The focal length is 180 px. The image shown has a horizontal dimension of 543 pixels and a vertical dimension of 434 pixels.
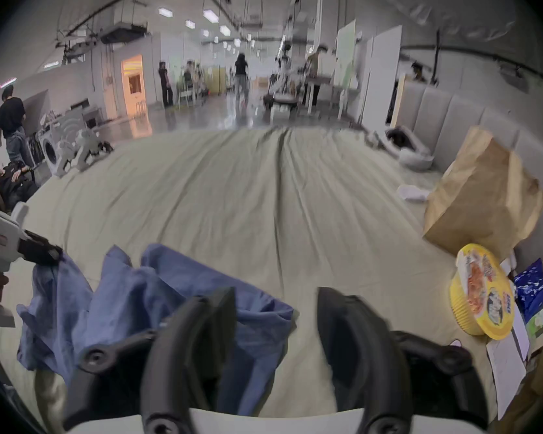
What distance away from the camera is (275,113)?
2926 millimetres

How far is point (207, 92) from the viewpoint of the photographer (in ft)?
17.367

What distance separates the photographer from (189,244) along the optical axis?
27.4cm

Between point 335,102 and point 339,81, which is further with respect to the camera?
point 335,102

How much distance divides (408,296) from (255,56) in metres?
6.995

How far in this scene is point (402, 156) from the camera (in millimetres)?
530

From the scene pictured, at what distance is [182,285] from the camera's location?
0.723ft

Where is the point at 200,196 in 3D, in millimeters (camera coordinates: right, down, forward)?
(-148, -41, 366)

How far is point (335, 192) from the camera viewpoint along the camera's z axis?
0.390 metres

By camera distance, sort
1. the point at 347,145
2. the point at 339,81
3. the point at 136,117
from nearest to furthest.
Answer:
the point at 347,145
the point at 339,81
the point at 136,117

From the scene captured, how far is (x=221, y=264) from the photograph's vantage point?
9.85 inches

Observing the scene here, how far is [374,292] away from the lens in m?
0.219

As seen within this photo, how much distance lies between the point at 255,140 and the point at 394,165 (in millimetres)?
497

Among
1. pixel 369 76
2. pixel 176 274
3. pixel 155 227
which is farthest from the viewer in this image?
pixel 369 76

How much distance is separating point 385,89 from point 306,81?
1.796 m

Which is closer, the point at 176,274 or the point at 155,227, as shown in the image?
the point at 176,274

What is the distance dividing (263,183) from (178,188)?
0.197m

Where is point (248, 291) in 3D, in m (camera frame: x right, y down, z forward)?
(-0.028, 0.091, 0.214)

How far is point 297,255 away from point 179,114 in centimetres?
488.4

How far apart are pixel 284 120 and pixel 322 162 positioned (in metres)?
2.883

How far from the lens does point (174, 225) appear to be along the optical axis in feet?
0.992

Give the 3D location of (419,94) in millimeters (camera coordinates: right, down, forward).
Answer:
(661, -550, 525)
